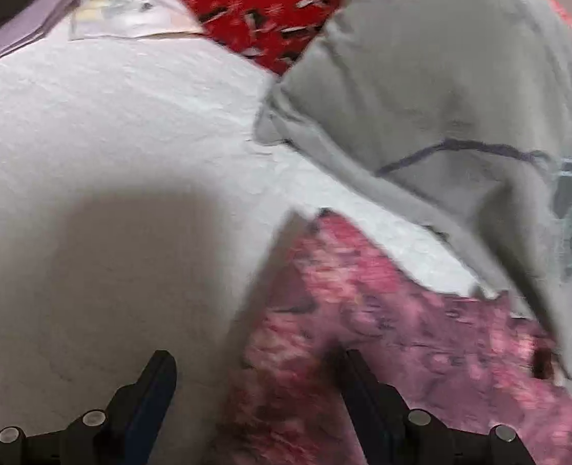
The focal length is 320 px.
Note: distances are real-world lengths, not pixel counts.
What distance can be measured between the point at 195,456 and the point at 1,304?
10.6cm

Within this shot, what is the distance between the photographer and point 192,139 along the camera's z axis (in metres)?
0.190

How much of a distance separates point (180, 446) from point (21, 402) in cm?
6.8

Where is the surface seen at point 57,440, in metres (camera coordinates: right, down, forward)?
(-0.063, 0.055, 0.055)

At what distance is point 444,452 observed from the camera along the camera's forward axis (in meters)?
0.056

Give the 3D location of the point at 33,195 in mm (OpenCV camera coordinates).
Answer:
(-130, -24, 125)

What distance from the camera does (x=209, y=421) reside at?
105 mm

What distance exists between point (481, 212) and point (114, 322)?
246 mm

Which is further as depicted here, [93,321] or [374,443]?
[93,321]

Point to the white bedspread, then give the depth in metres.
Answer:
(42, 169), 0.135 metres

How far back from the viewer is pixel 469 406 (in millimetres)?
135

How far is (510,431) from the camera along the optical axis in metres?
0.059

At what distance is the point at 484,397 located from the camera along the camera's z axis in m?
0.145

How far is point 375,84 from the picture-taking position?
18.1 cm

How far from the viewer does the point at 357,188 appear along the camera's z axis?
22.3 centimetres

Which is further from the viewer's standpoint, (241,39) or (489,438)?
(241,39)

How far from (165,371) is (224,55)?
0.295 metres

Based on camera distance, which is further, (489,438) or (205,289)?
(205,289)
